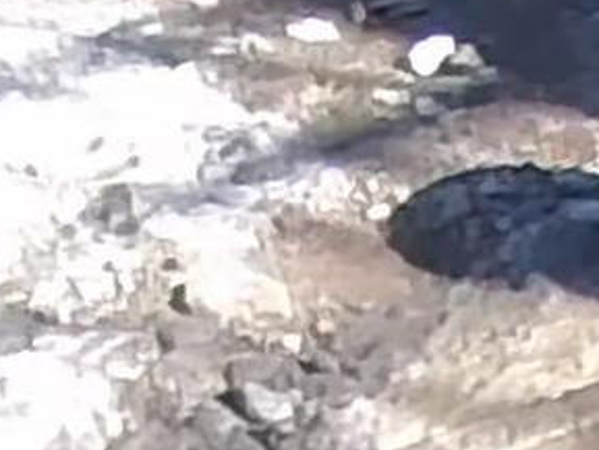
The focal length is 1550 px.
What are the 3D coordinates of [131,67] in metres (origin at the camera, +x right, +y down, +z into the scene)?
(-0.303, -0.285, 2.824)

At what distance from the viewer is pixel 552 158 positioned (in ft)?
7.689

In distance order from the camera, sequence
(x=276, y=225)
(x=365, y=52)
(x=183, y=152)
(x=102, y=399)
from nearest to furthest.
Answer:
1. (x=102, y=399)
2. (x=276, y=225)
3. (x=183, y=152)
4. (x=365, y=52)

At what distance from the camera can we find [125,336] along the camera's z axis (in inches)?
72.91

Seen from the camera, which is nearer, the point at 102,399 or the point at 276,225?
the point at 102,399

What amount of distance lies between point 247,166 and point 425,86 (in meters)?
0.420

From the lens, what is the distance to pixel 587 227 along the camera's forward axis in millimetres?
2065

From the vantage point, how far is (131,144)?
2480 mm

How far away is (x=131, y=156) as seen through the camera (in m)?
2.437

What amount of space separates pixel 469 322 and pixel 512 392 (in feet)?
0.632

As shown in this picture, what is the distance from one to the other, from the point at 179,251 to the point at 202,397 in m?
0.400

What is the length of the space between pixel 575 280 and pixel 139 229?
0.619 metres

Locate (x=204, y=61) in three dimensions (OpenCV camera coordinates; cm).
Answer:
(-17.6, -30.3, 288.0)

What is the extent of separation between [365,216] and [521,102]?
483 millimetres

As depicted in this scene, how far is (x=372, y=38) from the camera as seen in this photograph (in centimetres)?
292.1

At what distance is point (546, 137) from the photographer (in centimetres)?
241.4

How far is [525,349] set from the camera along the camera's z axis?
71.56 inches

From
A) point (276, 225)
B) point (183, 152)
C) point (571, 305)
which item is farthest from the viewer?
point (183, 152)

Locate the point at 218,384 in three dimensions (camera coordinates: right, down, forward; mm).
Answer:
(-90, 179, 1783)

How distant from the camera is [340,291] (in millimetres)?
2005

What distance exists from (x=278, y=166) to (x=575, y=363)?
0.750 meters

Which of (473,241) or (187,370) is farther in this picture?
(473,241)

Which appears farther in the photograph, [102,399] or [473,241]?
[473,241]
